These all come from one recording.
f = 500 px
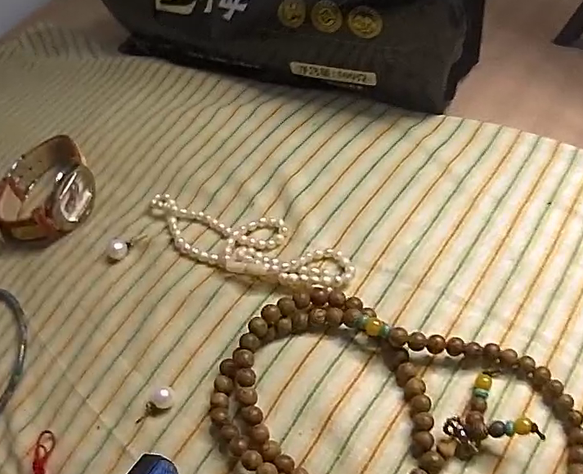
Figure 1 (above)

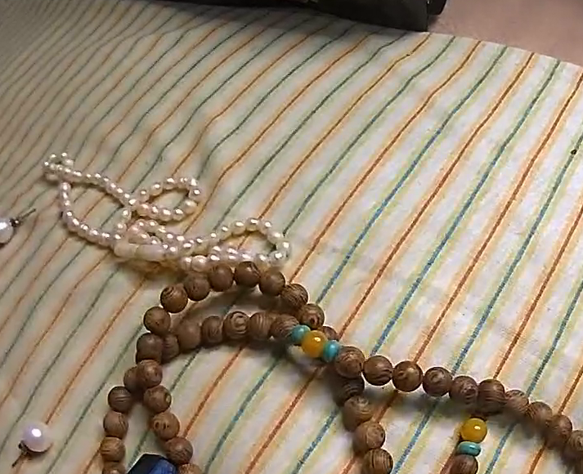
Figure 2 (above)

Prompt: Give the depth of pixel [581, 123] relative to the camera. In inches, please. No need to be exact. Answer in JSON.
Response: {"value_in": 5}

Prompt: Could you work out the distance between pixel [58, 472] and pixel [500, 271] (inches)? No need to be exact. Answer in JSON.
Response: {"value_in": 5}

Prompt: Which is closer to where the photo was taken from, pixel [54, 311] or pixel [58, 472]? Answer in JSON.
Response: {"value": "pixel [58, 472]"}

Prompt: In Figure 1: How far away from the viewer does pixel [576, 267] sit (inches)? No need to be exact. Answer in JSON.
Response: {"value_in": 7}

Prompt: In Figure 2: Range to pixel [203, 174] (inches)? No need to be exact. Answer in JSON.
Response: {"value_in": 6}

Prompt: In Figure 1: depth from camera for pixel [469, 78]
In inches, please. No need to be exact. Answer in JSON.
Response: {"value_in": 10}

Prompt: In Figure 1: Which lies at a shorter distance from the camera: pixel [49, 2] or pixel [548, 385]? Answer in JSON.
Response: {"value": "pixel [548, 385]"}

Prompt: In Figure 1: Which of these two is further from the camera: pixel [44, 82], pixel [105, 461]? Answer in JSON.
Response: {"value": "pixel [44, 82]"}

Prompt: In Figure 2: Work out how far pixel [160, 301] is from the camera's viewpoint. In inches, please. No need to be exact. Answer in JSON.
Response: {"value_in": 5}

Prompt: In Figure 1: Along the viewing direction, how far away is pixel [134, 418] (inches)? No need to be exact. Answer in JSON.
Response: {"value_in": 7}

